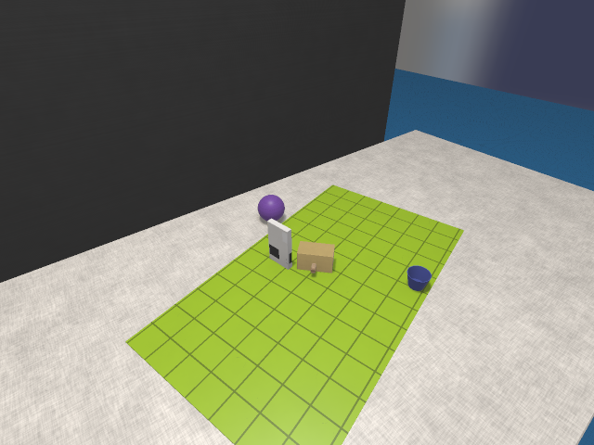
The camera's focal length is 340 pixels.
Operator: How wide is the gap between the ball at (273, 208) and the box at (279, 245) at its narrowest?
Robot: 104 mm
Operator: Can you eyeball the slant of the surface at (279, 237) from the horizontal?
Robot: 90 degrees
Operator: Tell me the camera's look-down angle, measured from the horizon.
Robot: 36 degrees
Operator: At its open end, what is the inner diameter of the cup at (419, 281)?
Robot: 43 mm
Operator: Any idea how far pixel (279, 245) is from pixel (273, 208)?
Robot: 143 mm
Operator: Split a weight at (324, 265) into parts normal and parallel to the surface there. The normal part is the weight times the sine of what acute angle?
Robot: 0 degrees
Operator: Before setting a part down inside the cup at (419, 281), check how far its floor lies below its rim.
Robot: 29 mm
